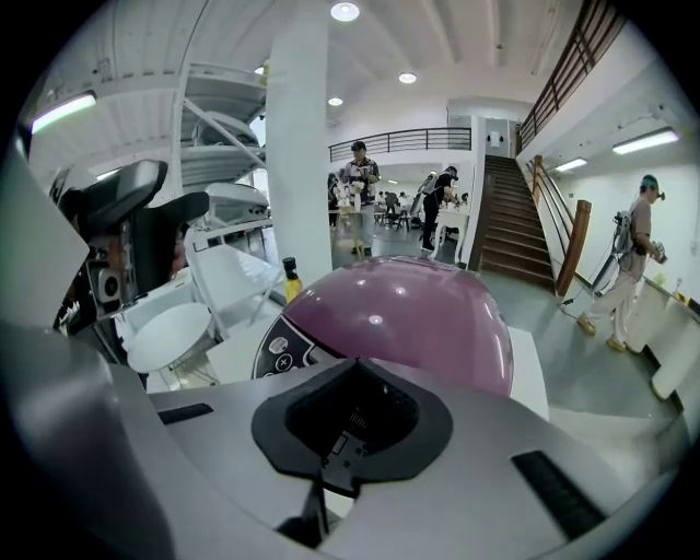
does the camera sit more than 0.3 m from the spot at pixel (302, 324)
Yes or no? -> No.
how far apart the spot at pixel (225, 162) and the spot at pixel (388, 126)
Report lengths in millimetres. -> 6891
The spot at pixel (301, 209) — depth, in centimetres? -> 78.6
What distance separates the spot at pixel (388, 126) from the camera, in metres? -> 4.919
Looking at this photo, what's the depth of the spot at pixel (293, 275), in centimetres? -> 40.7
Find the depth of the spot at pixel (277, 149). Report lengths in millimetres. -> 632
